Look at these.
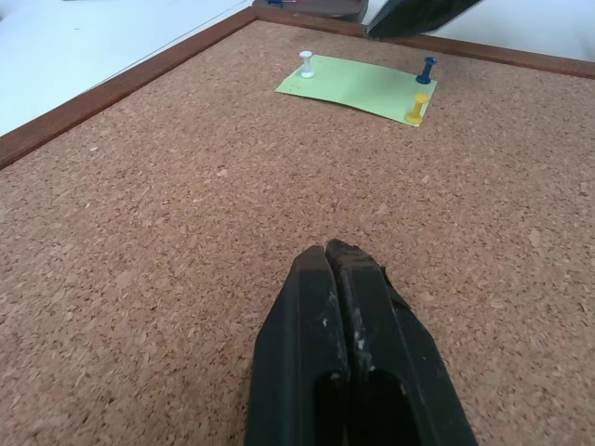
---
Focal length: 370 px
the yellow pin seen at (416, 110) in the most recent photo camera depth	16.9 cm
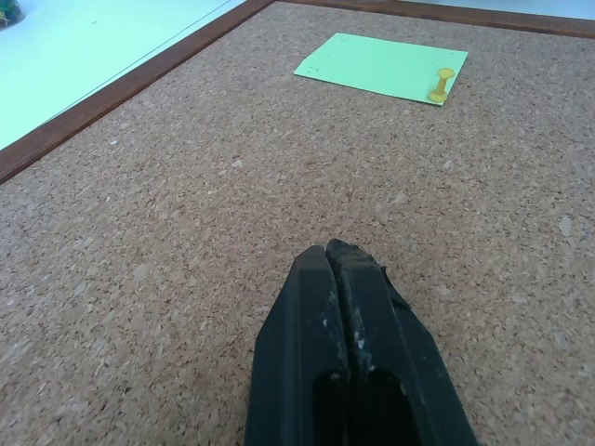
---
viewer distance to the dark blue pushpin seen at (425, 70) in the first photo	19.0 cm
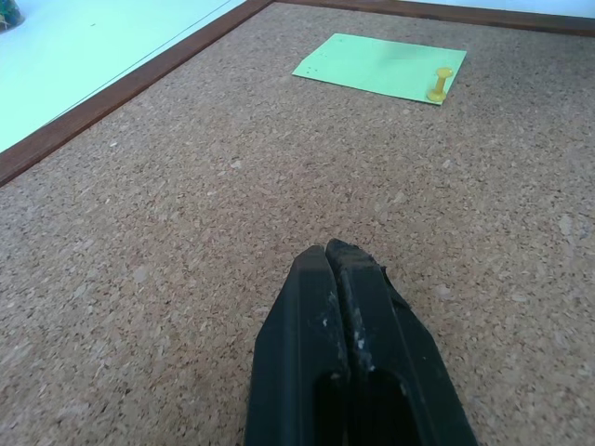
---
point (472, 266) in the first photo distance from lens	11.1 cm
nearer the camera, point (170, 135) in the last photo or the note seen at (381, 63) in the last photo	point (170, 135) in the last photo
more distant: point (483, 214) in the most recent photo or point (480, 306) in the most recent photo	point (483, 214) in the most recent photo
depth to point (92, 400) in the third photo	8.7 cm
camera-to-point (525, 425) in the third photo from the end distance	8.0 cm
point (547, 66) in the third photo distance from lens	17.1 cm
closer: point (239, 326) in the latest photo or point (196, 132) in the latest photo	point (239, 326) in the latest photo
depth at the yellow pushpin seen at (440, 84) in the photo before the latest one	16.1 cm
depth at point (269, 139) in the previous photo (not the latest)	14.9 cm
